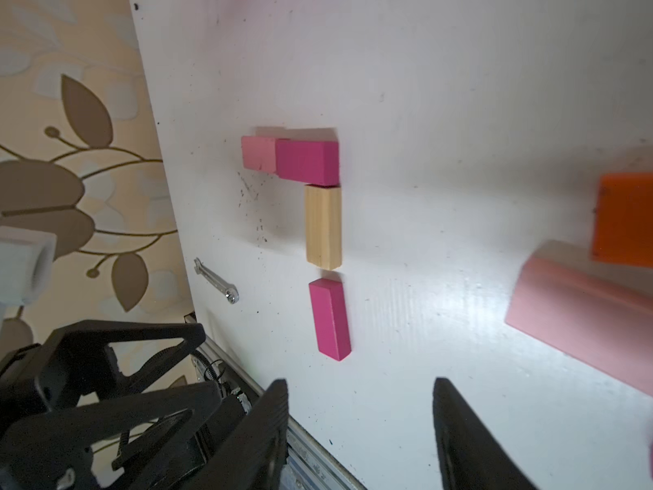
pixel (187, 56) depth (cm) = 35
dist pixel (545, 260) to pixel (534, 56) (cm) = 8
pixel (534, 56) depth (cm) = 10
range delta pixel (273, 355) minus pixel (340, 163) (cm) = 15
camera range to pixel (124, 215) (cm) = 60
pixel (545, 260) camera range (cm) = 11
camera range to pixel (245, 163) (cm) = 27
